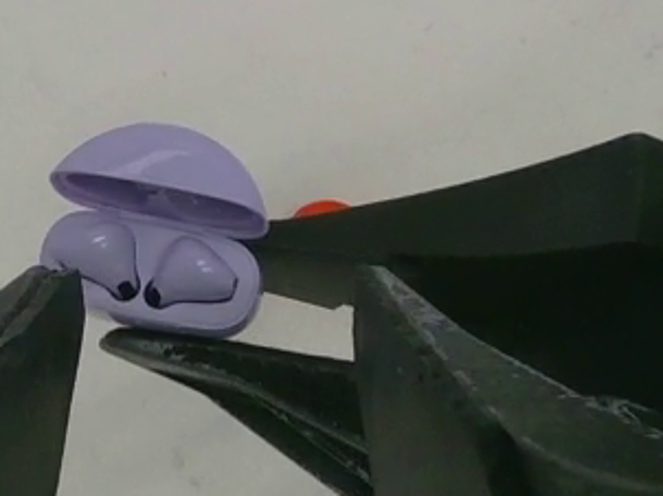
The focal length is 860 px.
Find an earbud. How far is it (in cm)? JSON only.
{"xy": [194, 275], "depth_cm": 18.0}
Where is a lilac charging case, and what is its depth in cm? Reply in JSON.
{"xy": [163, 192], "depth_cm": 17.7}
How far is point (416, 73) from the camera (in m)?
0.52
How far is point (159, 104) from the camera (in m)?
0.51
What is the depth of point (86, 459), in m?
0.43
